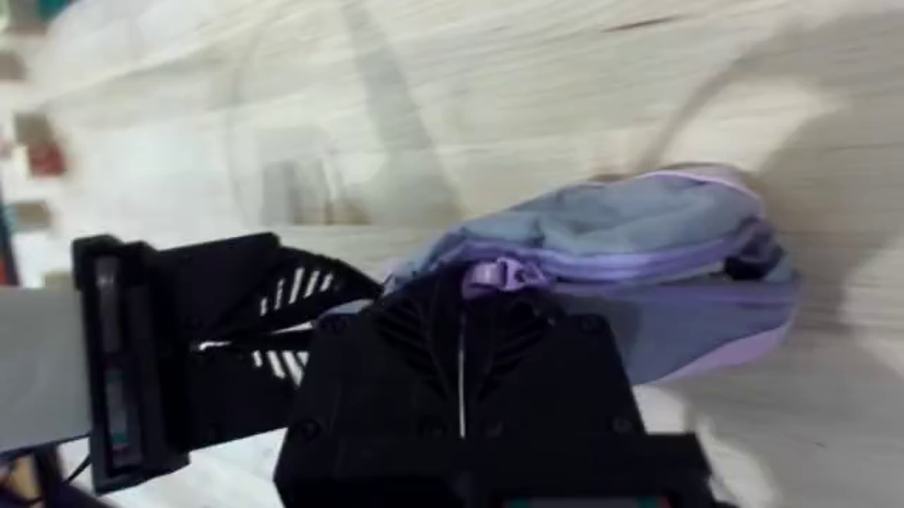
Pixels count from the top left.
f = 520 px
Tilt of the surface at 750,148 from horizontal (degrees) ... 0°
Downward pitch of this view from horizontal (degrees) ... 56°
